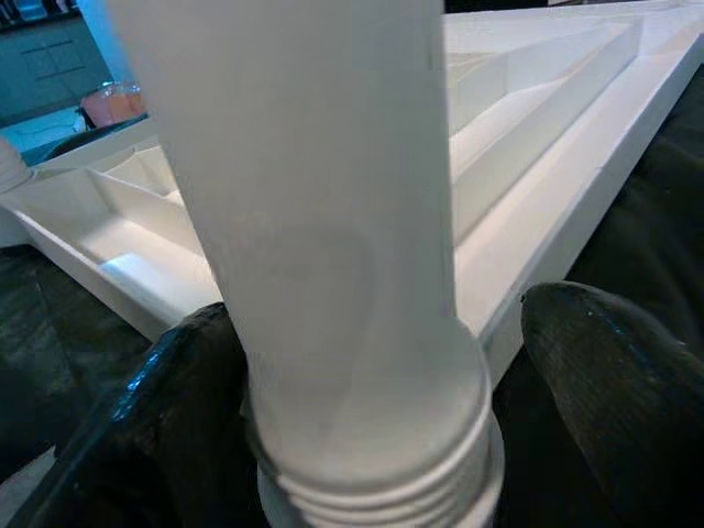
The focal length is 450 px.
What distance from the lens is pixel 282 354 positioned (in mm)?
64

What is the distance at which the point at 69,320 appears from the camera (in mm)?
212

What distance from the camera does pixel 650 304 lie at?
15.4cm

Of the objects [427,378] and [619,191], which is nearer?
[427,378]

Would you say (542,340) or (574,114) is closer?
(542,340)

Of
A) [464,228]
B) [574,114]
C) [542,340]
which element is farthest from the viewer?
[574,114]

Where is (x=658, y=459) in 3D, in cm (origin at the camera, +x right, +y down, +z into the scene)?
(4.2, 2.7, 6.0)

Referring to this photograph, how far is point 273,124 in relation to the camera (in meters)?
0.050

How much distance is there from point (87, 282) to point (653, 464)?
22.9 cm

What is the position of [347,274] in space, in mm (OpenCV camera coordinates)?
(-1, 2, 57)

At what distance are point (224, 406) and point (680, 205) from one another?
21.4 cm

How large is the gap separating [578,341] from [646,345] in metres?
0.012

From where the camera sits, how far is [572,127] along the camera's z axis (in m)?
0.263

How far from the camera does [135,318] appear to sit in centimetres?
18.1

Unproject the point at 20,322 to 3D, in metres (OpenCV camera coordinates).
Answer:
(-0.165, 0.032, 0.218)

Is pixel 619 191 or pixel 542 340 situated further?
pixel 619 191

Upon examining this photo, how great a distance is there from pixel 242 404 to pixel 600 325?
0.209ft

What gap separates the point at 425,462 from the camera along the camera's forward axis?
66 millimetres

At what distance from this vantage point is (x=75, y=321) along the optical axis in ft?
0.693

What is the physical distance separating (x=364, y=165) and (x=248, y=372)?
49 millimetres

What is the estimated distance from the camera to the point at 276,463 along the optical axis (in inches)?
2.84

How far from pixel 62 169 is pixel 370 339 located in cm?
29.7

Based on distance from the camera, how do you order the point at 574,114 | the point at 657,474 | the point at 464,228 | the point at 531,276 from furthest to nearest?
the point at 574,114 > the point at 464,228 > the point at 531,276 > the point at 657,474
